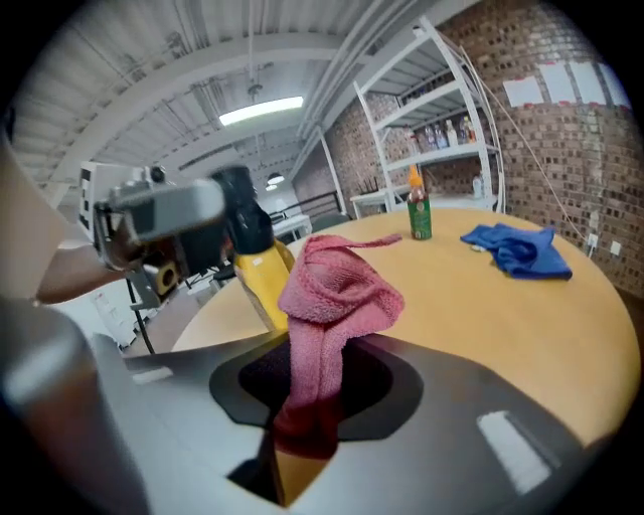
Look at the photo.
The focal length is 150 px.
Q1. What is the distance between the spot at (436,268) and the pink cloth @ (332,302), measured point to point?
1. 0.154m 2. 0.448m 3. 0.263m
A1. 3.

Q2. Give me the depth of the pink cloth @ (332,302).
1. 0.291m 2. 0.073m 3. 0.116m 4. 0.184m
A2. 2.

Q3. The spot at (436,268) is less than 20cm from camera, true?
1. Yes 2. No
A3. 2.

